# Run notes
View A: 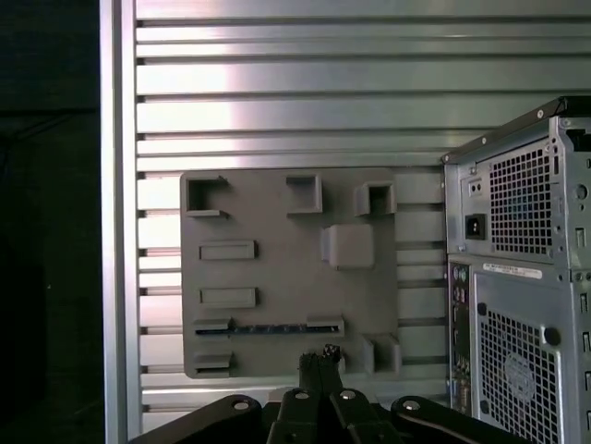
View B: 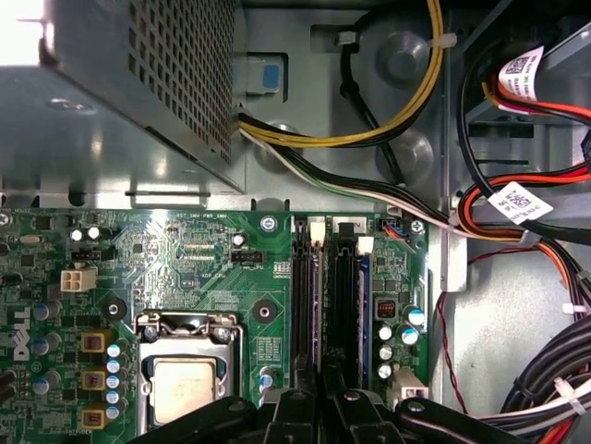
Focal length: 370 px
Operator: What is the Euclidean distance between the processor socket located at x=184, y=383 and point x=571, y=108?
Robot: 0.187 meters
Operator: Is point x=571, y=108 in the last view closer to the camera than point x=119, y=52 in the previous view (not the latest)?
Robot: Yes
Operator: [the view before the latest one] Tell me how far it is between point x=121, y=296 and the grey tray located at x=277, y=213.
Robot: 0.182 meters
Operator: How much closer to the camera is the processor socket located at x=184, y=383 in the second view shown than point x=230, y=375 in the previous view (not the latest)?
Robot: 0.193 meters
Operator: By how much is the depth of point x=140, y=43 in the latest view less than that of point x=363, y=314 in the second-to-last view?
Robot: 0.309 meters
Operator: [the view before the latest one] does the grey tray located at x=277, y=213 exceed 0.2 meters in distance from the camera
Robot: Yes
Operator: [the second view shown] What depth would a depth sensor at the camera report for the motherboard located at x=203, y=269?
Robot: 0.180 meters
